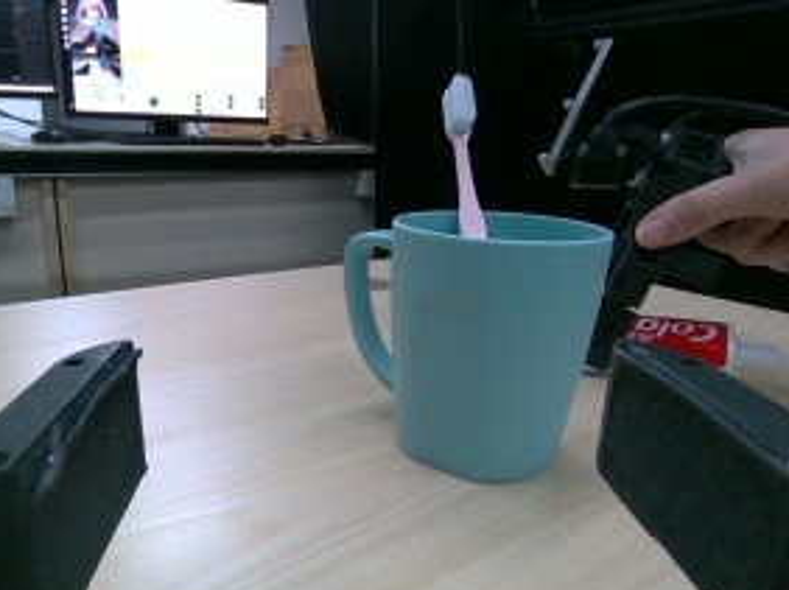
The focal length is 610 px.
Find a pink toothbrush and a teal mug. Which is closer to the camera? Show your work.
Pink toothbrush: at (465, 155), depth: about 29.3 cm
Teal mug: at (479, 348), depth: about 22.6 cm
Compare the depths: 22.6 < 29.3
Closer to the camera: teal mug
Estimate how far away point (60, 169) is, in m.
1.075
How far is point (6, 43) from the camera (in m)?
1.550
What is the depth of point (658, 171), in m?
0.316
